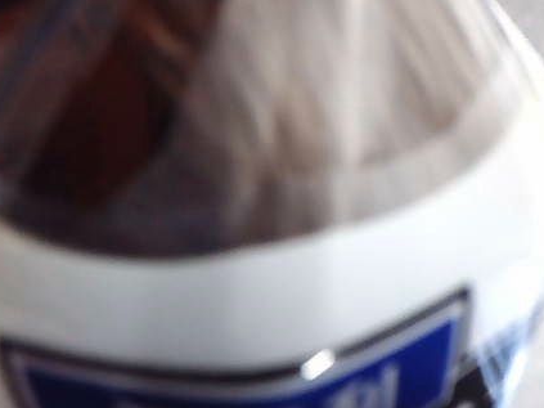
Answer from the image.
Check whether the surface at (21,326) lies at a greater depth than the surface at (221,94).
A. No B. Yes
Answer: A
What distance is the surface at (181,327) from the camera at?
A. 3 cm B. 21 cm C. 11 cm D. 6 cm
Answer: C
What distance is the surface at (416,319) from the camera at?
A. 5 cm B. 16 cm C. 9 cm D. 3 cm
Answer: B
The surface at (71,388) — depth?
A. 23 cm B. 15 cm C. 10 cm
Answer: C
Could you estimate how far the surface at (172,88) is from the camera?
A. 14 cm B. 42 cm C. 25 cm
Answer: A
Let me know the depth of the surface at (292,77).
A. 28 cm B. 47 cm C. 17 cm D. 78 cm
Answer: C
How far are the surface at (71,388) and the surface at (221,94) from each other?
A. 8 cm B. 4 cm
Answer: A
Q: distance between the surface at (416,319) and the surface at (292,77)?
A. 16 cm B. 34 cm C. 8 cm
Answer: C
